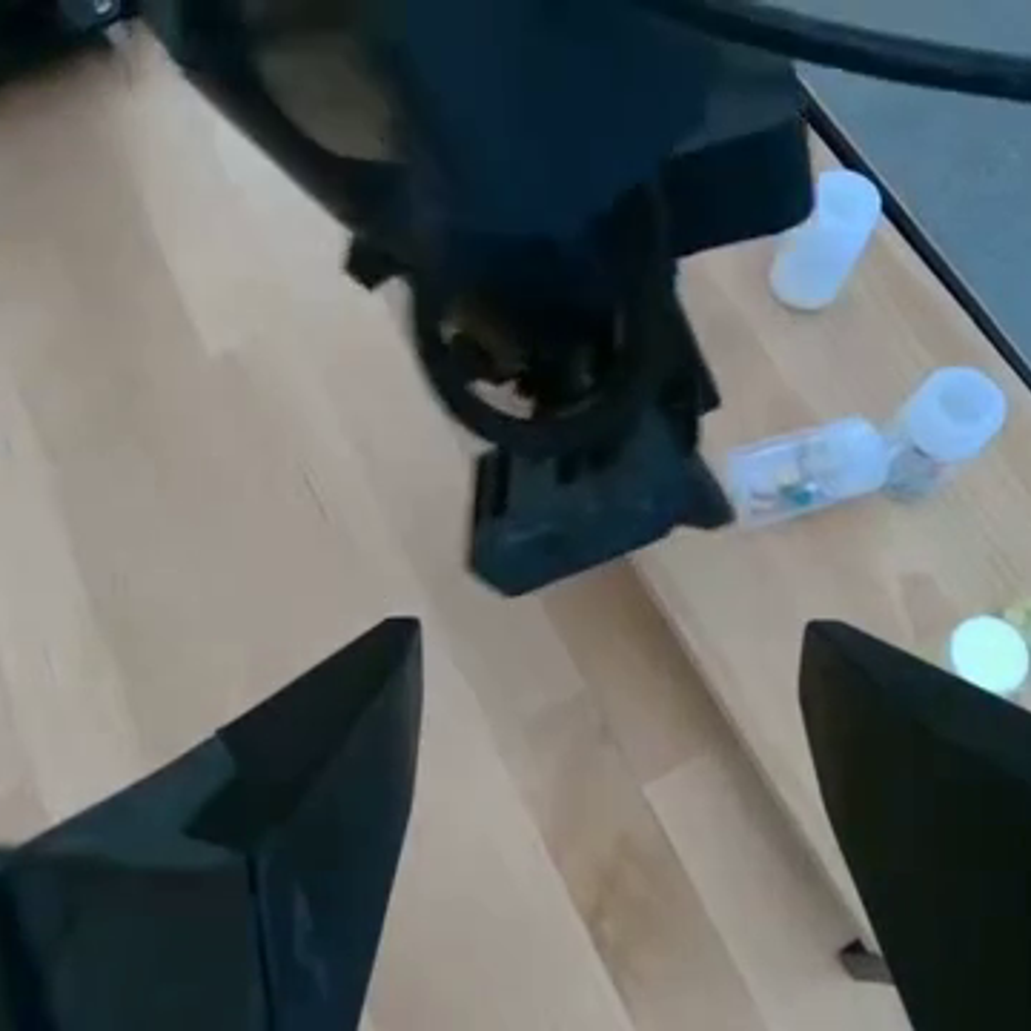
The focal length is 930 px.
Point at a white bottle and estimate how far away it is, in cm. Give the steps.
Position in the image: (823, 244)
Endpoints: (785, 304), (864, 178)
Span in pixels = √((864 - 785)² + (304 - 178)²) = 149 px
True span ≈ 6.4 cm
Depth = focal length · true span / span in pixels = 930 · 6.4 / 149 = 39.9 cm
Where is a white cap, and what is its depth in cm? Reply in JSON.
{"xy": [989, 654], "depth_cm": 30.9}
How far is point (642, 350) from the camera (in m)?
0.22
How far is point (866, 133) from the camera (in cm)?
163.5
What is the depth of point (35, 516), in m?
0.45
